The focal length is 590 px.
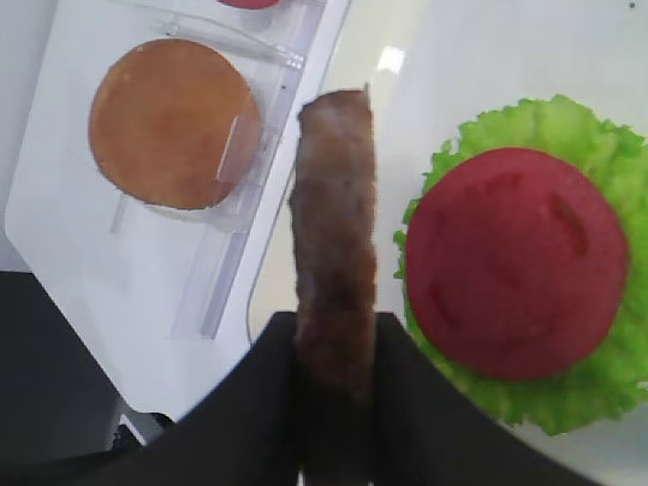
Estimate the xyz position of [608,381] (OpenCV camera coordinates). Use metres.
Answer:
(0.091, 0.044, 0.188)

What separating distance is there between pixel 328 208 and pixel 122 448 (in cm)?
45.9

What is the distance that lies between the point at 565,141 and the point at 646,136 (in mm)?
28

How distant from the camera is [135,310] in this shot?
466mm

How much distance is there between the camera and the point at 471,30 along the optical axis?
0.853 ft

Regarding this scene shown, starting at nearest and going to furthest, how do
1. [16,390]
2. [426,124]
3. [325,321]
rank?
[325,321]
[426,124]
[16,390]

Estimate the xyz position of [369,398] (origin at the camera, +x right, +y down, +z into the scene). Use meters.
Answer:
(0.008, 0.026, 0.101)

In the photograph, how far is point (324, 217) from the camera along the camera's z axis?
0.317 ft

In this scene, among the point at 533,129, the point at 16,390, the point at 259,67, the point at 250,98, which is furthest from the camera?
the point at 16,390

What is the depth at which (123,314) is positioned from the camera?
48.0 centimetres

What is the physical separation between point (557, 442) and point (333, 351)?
0.504ft

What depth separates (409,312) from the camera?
24.1 centimetres

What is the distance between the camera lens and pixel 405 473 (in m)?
0.069

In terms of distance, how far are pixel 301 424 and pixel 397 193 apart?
0.188m

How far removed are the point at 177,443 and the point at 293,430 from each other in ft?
0.110

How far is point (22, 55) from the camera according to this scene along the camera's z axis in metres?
0.682

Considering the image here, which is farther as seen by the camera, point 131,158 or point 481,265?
point 131,158

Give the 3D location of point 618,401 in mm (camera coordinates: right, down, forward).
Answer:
(92, 49, 185)

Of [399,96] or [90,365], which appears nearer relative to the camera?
[399,96]

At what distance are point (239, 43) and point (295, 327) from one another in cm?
32.8

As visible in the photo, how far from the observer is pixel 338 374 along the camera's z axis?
10.0 centimetres

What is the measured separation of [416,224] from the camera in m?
0.235

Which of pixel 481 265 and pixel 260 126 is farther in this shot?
pixel 260 126
